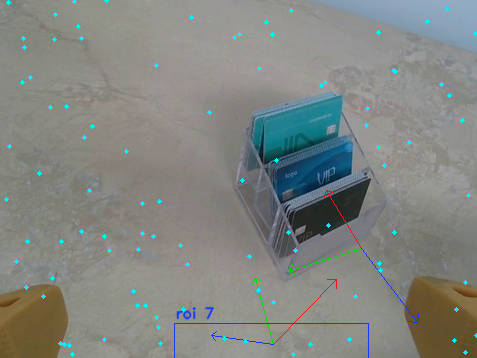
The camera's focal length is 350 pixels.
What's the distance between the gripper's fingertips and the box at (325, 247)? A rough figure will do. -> Approximately 0.21 m
